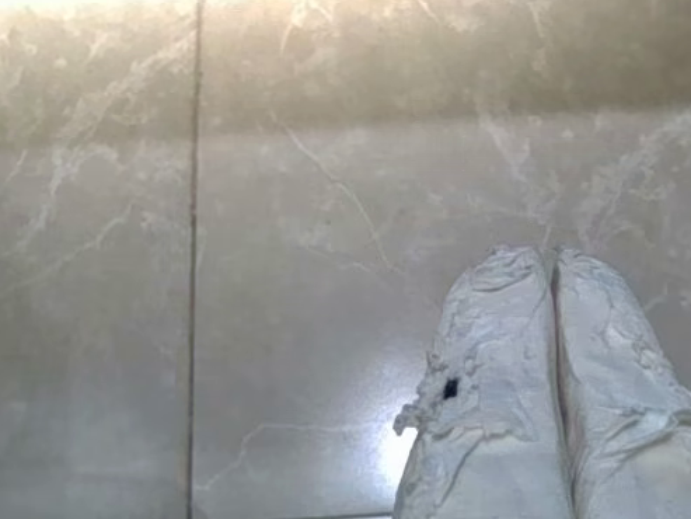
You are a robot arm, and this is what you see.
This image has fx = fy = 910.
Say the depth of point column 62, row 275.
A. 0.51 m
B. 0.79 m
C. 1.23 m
B
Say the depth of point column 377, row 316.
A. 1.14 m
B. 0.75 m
B
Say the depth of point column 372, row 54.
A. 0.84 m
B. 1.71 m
A
